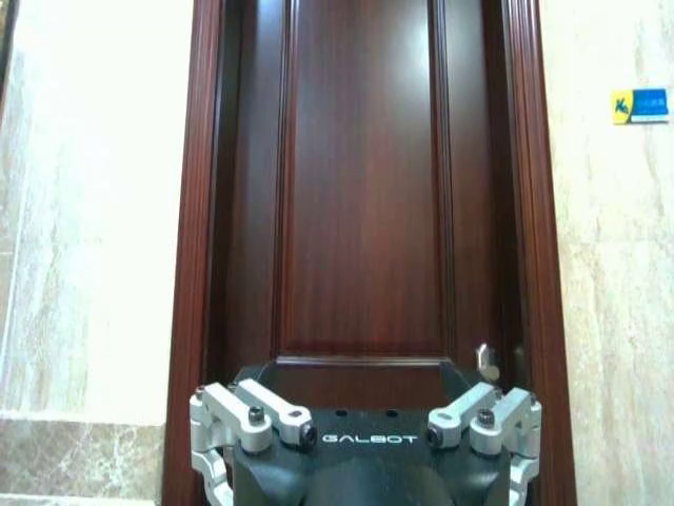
Roughly how far is the spot at (607, 242) from the spot at (400, 188) in the actual scene? Reply in plain English.
Answer: The distance separating the spot at (607, 242) and the spot at (400, 188) is roughly 46.7 centimetres.
So how far is the spot at (141, 89) from the spot at (467, 335)? Reply in plain English.
Answer: As the crow flies, the spot at (141, 89) to the spot at (467, 335) is 94.7 centimetres.
How far does the spot at (467, 335) lie from the point of view of this shot? Reply in plain English.
Answer: The distance from the camera to the spot at (467, 335) comes out to 82.6 centimetres.
Tell me the distance from the viewpoint to the spot at (14, 221). Reply in plain English.
Answer: The scene depth at the spot at (14, 221) is 81.1 centimetres.
